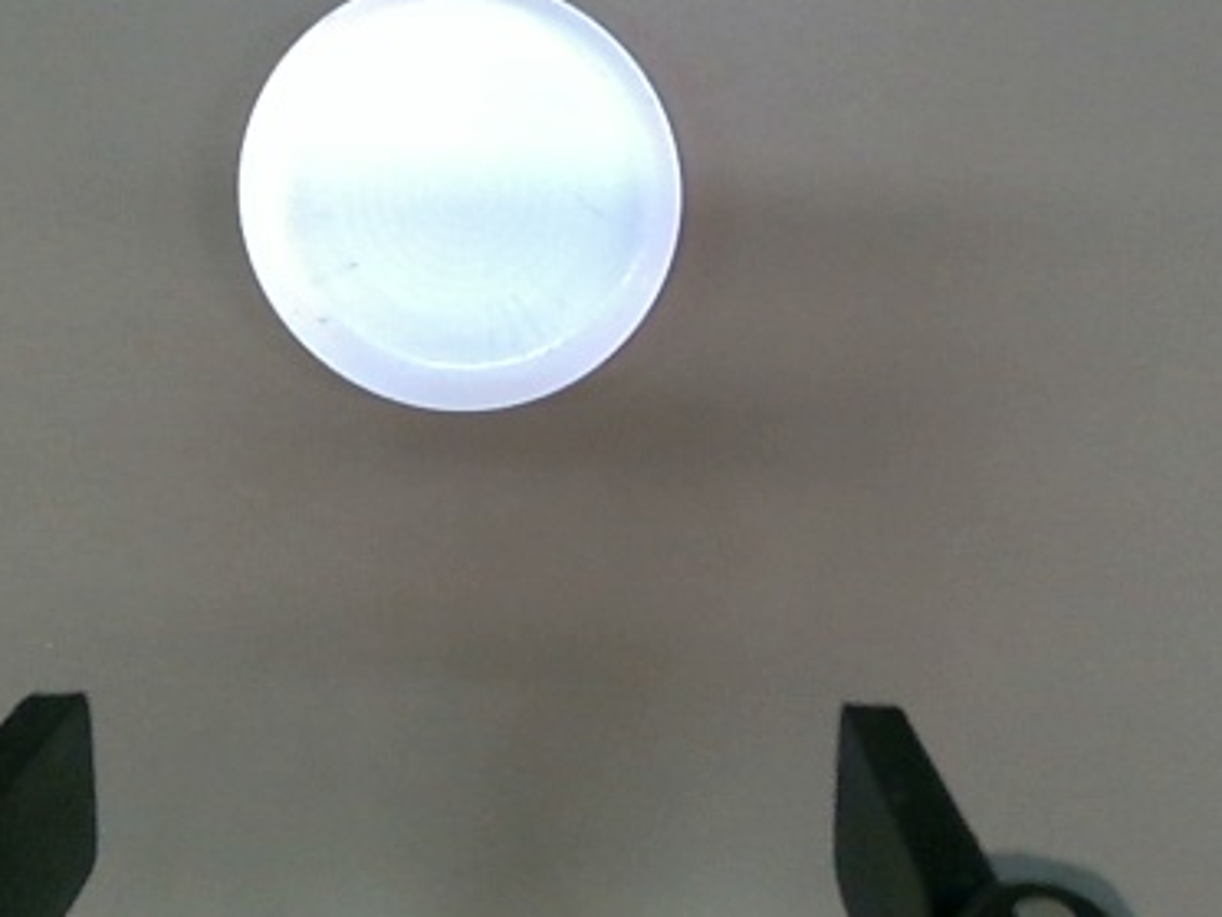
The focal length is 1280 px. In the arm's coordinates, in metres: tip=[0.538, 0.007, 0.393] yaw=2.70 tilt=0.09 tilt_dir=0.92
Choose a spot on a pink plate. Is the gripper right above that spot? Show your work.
Pink plate: pixel (458, 192)
Spot straight below the gripper: (542, 227)
Offset right in the image ≈ -0.035 m
Offset up in the image ≈ 0.016 m
Image right, in the arm's axes = (cos(yaw), sin(yaw)) = (cos(2.70), sin(2.70)) = (-0.904, 0.427)
Image up, in the arm's axes = (-sin(yaw), cos(yaw)) = (-0.427, -0.904)
Move = offset right · image right + offset up · image up = -0.035 · (-0.904, 0.427) + 0.016 · (-0.427, -0.904) = (0.025, -0.029) m
Target = tip + move = (0.538, 0.007) + (0.025, -0.029) = (0.563, -0.022) m
Length of the move = √(0.025² + (-0.029)²) = 0.038 m
Lined up (within 0.02 m)? 0.038 ≥ 0.02, so no
